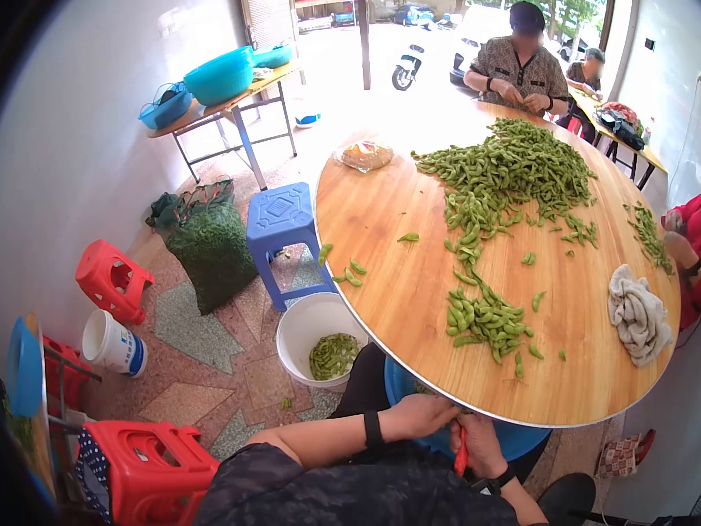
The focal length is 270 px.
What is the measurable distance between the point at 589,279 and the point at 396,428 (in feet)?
1.616

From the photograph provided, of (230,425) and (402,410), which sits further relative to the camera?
(230,425)

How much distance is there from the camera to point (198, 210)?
3.712ft

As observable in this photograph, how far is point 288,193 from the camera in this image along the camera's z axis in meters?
1.065

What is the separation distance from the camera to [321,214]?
1.883 feet

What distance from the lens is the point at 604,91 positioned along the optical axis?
3.808ft

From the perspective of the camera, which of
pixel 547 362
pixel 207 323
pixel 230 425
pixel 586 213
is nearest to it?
pixel 547 362

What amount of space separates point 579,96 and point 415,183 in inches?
74.33

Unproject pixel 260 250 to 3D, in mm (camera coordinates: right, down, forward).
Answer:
(-352, -48, 1004)

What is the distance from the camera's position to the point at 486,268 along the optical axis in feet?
1.484

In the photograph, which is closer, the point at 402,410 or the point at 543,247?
the point at 402,410

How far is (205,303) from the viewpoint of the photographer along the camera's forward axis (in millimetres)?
1279

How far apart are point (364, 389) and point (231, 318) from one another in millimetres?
1033

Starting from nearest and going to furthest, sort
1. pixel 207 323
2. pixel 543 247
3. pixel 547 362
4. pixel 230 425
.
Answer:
1. pixel 547 362
2. pixel 543 247
3. pixel 230 425
4. pixel 207 323

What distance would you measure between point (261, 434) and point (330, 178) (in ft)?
1.858

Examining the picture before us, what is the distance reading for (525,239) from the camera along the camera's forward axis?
1.557 ft

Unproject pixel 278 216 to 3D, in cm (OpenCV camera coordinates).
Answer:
(-27.8, -17.8, 99.9)

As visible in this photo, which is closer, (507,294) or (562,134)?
(507,294)

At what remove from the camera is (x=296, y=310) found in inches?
38.16

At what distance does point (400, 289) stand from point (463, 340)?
5.37 inches

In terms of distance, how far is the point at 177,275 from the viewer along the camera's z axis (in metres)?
1.538

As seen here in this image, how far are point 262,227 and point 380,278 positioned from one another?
666 mm

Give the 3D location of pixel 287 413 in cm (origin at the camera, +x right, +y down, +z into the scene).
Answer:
(-29.5, 65.8, 103.2)
